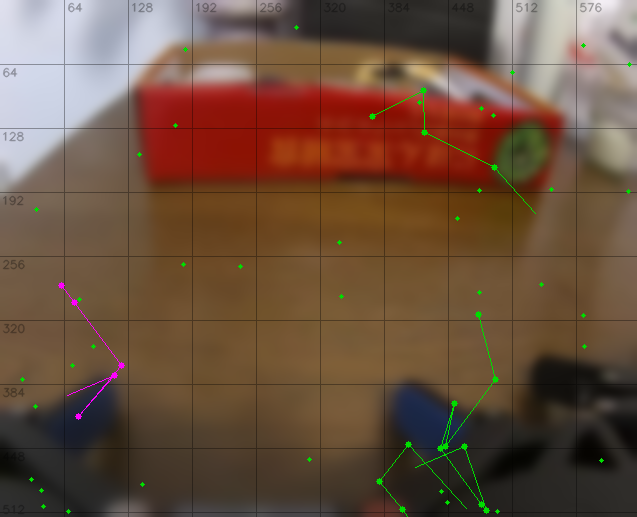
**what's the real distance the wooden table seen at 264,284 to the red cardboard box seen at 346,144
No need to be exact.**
About 13 centimetres, straight-line.

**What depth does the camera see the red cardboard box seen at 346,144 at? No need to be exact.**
The camera is 29 centimetres from the red cardboard box seen at 346,144.

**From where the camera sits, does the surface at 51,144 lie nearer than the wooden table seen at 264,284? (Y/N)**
N.

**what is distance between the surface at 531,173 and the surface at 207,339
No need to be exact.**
Best guess: 29 centimetres.

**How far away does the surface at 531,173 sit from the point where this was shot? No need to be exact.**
Estimated at 33 centimetres.

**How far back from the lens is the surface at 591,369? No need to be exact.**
Around 13 centimetres.

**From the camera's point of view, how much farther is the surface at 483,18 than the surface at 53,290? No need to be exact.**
I'd say 30 centimetres.

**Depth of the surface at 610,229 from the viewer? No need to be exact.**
Roughly 31 centimetres from the viewpoint.

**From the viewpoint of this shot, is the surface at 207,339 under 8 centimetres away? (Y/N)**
N.

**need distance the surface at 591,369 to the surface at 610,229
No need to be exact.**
24 centimetres or so.

